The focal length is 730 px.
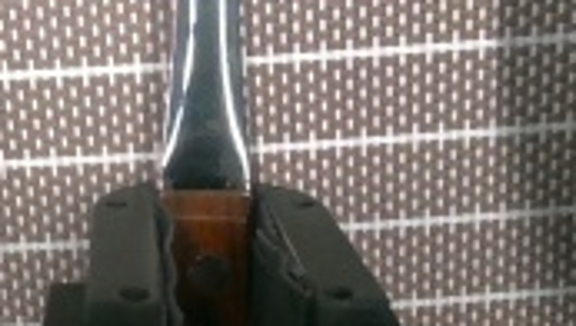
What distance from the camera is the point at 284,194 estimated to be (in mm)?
98

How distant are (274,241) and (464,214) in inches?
1.70

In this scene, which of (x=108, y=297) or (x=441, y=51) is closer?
(x=108, y=297)

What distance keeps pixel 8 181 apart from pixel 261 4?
45mm

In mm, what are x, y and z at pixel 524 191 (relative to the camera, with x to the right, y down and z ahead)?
(34, 4, 117)

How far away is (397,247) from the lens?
11.5 cm

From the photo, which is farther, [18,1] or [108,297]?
[18,1]

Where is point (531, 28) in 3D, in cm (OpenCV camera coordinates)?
(3.3, -1.9, 11.3)

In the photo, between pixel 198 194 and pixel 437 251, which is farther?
pixel 437 251

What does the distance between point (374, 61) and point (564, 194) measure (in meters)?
0.04

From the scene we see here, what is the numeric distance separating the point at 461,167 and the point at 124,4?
0.06 metres

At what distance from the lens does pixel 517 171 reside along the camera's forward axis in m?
0.12

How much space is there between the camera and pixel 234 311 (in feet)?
0.29

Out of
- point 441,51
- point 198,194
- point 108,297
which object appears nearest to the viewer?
point 108,297

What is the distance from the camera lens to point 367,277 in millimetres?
77

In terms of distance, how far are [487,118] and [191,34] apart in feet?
0.15

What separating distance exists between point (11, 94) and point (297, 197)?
0.142ft

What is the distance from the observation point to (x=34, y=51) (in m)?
0.10

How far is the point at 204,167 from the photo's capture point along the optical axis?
9.0 cm

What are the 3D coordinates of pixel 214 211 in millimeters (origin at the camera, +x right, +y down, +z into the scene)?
(-9, 6, 89)

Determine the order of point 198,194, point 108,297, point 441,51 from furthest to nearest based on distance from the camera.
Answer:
point 441,51, point 198,194, point 108,297

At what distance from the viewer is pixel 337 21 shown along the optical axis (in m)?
0.11

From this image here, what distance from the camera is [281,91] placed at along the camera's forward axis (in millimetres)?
108
